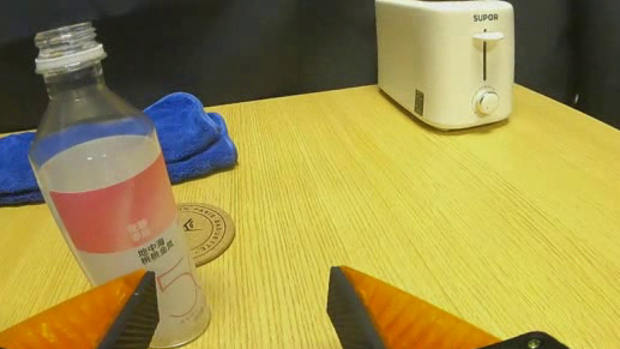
How far apart, point to point, are the point at (343, 294) and the point at (482, 188) (cm)?
=> 23.0 cm.
For this photo, is the point at (169, 193) or the point at (294, 282) closer to the camera?
=> The point at (169, 193).
The point at (169, 193) is how far from the point at (369, 286) (cm)?
=> 9.4 cm.
how much further is the point at (482, 188) than the point at (343, 294) from the cam
(in cm)
=> 18.1 cm.
